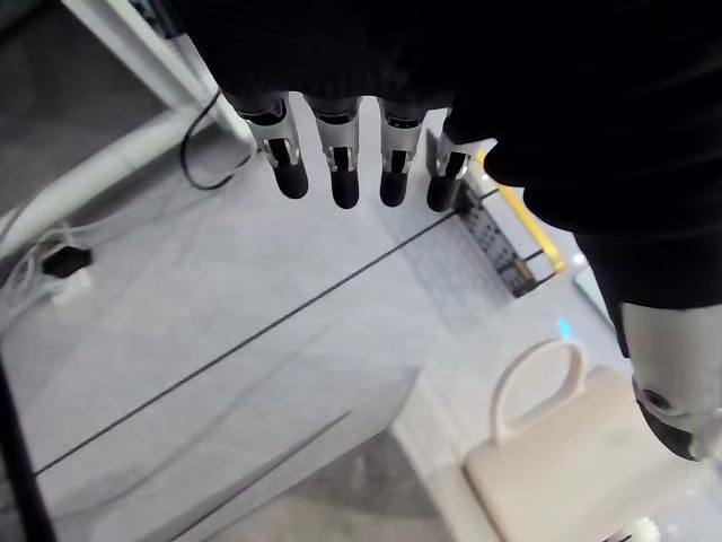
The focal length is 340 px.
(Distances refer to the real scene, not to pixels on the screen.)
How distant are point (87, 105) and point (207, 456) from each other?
2.799 feet

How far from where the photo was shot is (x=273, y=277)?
2.030ft

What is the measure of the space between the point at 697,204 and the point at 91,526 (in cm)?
82.1

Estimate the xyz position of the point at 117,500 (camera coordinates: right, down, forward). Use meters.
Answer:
(-0.420, 0.357, 0.548)

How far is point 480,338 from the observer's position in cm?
55.0

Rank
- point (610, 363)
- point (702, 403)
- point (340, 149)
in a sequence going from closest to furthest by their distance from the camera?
point (702, 403) < point (340, 149) < point (610, 363)

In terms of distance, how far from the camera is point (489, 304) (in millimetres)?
562

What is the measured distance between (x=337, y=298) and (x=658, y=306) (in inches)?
20.31

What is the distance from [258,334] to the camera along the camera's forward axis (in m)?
0.595

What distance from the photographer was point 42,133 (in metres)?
0.791

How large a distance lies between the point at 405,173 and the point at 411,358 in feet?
1.360

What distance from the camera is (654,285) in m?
0.094

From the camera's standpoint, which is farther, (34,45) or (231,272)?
(34,45)

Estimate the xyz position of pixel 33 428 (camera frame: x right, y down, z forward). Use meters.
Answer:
(-0.613, 0.261, 0.595)

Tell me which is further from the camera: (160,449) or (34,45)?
(34,45)

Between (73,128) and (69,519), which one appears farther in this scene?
(73,128)

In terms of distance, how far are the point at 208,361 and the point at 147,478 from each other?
20.4cm

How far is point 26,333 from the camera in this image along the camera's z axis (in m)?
0.646

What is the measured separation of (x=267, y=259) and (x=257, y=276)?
3.7 centimetres

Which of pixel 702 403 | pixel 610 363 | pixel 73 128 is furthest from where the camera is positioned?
pixel 73 128

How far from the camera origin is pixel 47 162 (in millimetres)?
766

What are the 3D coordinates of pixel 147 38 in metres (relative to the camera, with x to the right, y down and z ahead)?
(-0.311, -0.337, 0.457)

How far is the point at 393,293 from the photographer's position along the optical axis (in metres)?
0.585
